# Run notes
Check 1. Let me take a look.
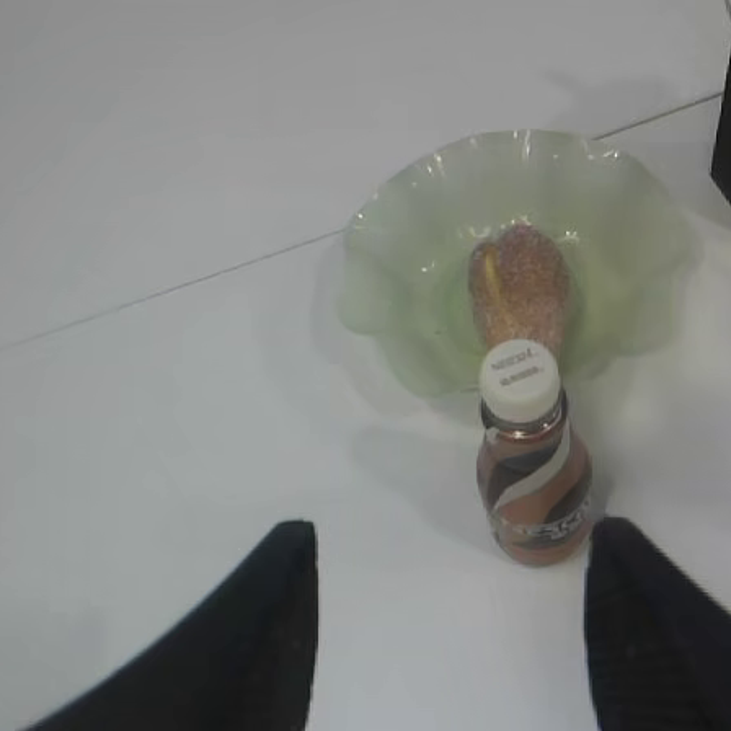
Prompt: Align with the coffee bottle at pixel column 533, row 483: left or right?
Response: Right.

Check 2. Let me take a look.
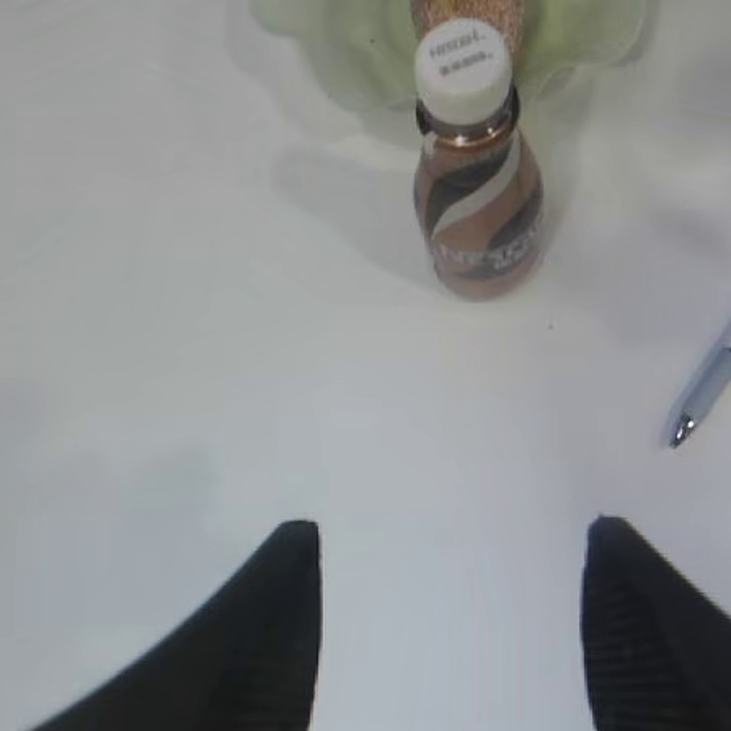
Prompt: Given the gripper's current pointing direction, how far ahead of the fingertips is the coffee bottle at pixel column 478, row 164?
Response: 0.205 m.

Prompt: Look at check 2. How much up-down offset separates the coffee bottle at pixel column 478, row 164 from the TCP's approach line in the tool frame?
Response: Up by 0.036 m.

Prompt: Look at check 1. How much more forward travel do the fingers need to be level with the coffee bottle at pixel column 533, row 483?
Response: 0.218 m.

